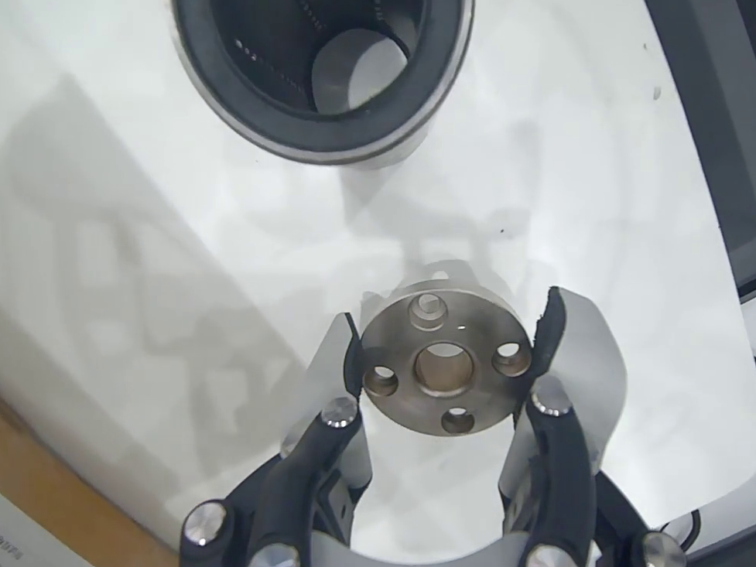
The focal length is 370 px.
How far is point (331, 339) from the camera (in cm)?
11.6
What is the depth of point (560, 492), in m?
0.07
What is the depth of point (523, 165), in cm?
13.2
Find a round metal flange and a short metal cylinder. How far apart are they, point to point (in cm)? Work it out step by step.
Round metal flange: at (442, 368), depth ≈ 12.0 cm
Short metal cylinder: at (319, 40), depth ≈ 11.1 cm
Offset in the image plane ≈ 11.0 cm
Depth offset = 12.0 - 11.1 = 0.9 cm
Total distance = √(offset in the image plane² + depth offset²) = √(11.0² + 0.9²) = 11.0 cm
